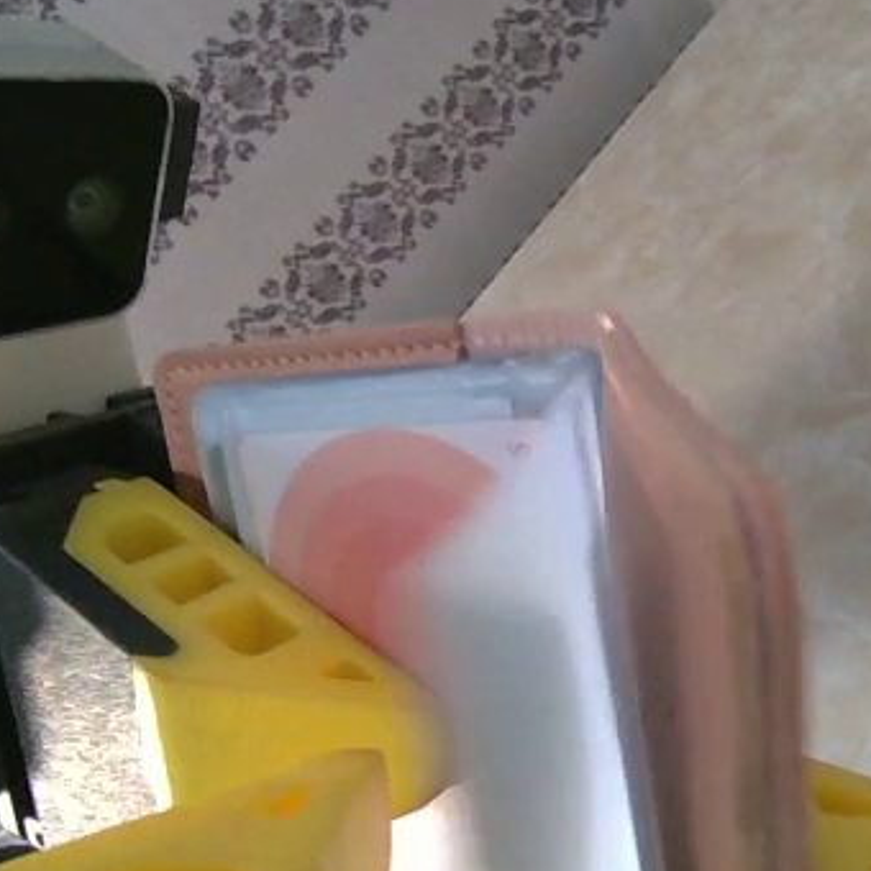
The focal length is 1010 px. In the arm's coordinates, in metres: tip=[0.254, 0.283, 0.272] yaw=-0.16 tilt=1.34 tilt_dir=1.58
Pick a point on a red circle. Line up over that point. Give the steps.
Red circle: at (375, 526)
Going straight down, the gripper lands: below the picture
Error right in the picture ≈ -0.025 m
Error up in the picture ≈ 0.043 m
Picture right, in the arm's axes = (cos(yaw), sin(yaw)) = (cos(-0.16), sin(-0.16)) = (0.987, -0.159)
Picture up, in the arm's axes = (-sin(yaw), cos(yaw)) = (0.159, 0.987)
Move = error right × picture right + error up × picture up = -0.025 × (0.987, -0.159) + 0.043 × (0.159, 0.987) = (-0.018, 0.046) m
New position = tip + move = (0.254, 0.283) + (-0.018, 0.046) = (0.236, 0.329) m
Distance to move = √((-0.018)² + 0.046²) = 0.049 m
Lined up already (within 0.02 m)? 0.049 ≥ 0.02, so no
